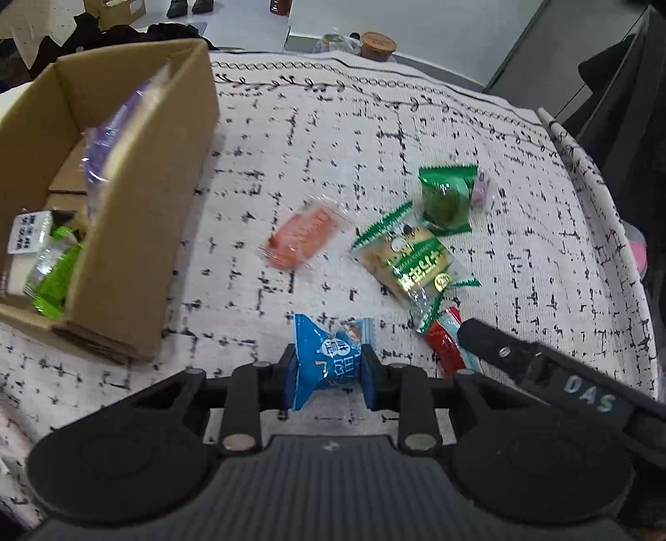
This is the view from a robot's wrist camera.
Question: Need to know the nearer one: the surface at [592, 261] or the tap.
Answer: There isn't a tap in this view.

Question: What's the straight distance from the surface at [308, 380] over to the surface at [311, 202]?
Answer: approx 0.122 meters

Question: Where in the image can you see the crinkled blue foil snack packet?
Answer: [327, 364]

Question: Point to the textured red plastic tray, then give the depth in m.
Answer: I don't see any textured red plastic tray in this image.

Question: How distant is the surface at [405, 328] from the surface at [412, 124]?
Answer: The distance is about 0.206 meters.

